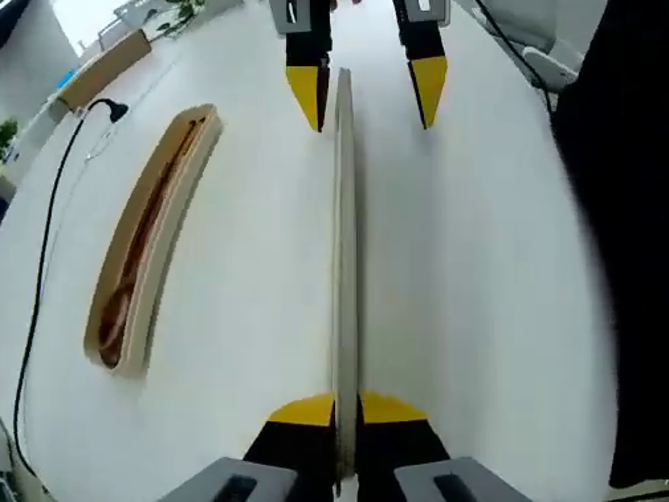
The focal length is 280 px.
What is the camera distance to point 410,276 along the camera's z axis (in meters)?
0.15

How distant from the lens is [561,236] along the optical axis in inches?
5.94

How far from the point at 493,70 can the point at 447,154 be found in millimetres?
192

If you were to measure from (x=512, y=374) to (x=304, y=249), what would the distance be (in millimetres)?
142

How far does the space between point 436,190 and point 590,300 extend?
0.447 feet

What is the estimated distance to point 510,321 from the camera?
0.438 ft

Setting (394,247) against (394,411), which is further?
(394,247)

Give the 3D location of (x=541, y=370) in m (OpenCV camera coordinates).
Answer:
(0.118, 0.068, 0.117)

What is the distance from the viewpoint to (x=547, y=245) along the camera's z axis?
0.15 m

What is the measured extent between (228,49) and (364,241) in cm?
42.6

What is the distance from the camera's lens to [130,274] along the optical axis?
0.530 feet

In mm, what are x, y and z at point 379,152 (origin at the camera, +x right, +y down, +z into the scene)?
(32, -72, 196)

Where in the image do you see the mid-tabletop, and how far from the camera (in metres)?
(472,276), 0.148 metres

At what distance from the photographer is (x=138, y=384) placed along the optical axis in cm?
13.9

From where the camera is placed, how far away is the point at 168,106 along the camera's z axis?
0.945ft

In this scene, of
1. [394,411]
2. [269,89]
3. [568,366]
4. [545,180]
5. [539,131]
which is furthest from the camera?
[269,89]

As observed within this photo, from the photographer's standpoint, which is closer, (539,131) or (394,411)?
(394,411)

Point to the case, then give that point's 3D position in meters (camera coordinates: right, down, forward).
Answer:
[151, 243], at (-0.124, -0.007, 0.161)

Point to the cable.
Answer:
[48, 223]

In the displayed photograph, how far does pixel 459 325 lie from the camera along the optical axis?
13.7 centimetres
